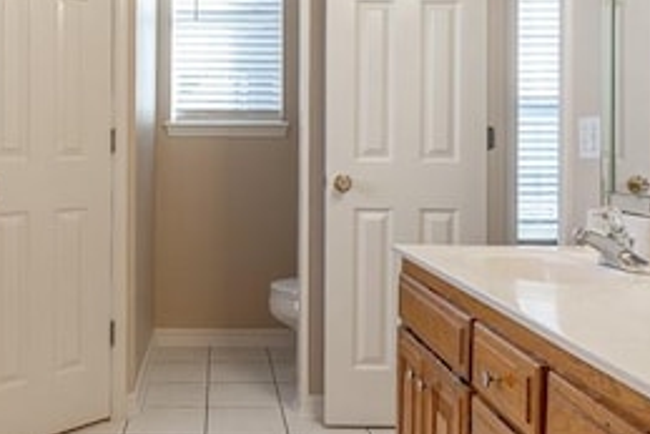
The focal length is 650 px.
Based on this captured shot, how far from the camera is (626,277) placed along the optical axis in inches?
59.5

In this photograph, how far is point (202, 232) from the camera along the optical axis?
334 cm

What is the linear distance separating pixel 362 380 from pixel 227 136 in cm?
140

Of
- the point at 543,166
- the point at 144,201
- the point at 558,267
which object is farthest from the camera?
the point at 144,201

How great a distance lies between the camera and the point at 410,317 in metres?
1.74

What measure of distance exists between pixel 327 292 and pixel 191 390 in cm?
83

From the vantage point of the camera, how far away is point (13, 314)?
2.13 m

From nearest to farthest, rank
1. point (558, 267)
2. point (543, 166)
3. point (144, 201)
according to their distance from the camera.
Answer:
point (558, 267) < point (543, 166) < point (144, 201)

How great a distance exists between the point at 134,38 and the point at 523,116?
1456mm

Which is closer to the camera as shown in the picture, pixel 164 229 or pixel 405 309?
pixel 405 309

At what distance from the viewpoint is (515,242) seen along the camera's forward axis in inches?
94.9

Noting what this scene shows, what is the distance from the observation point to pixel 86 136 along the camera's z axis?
2.28m

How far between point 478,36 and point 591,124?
703 millimetres

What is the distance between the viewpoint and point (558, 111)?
6.66ft

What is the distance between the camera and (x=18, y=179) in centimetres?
208

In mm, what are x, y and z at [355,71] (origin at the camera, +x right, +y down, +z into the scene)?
(92, -545, 2405)

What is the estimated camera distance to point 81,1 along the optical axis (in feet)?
7.21

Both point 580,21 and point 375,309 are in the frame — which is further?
point 375,309

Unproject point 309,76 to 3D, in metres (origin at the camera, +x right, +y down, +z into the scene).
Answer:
(-0.08, -0.55, 2.49)

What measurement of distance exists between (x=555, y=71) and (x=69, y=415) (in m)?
2.02

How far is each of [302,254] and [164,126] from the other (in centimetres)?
117

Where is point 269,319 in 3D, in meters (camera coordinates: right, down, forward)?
(-0.32, 0.52, 3.47)

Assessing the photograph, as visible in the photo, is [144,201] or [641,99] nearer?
[641,99]
